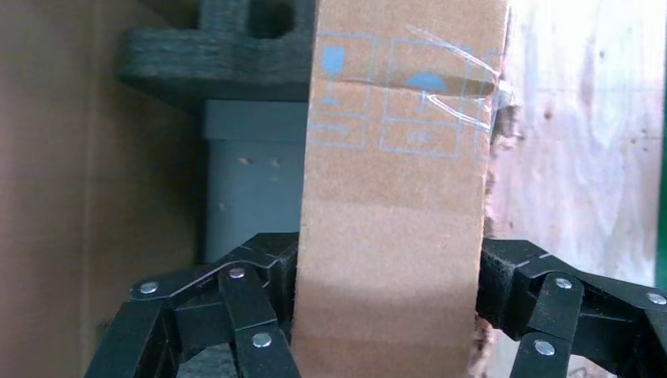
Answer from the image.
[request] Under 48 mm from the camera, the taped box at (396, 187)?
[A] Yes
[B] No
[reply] [B]
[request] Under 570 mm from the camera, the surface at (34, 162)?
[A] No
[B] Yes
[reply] [B]
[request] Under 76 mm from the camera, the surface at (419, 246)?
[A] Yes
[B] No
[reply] [B]
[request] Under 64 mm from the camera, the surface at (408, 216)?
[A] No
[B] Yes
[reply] [A]
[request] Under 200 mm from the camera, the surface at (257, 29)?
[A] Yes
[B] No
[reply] [B]
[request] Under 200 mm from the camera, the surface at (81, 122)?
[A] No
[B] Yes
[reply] [A]
